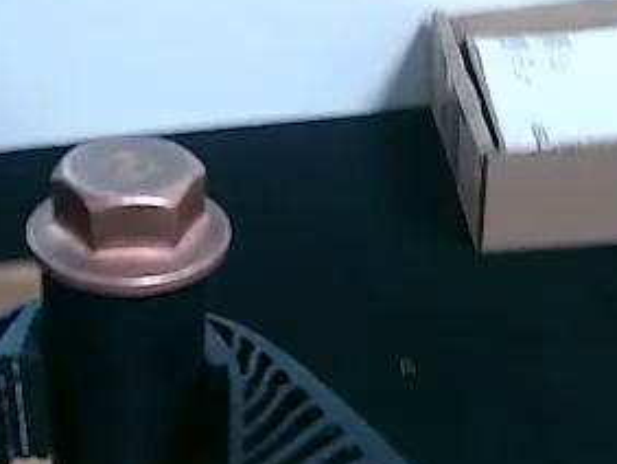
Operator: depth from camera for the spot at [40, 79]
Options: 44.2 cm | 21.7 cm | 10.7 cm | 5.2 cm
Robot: 44.2 cm
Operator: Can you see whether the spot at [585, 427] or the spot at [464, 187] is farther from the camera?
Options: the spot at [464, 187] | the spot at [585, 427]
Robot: the spot at [464, 187]
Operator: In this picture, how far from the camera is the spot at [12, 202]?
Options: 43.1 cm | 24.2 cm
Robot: 43.1 cm
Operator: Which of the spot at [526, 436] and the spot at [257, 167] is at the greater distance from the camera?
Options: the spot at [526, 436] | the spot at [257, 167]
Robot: the spot at [257, 167]
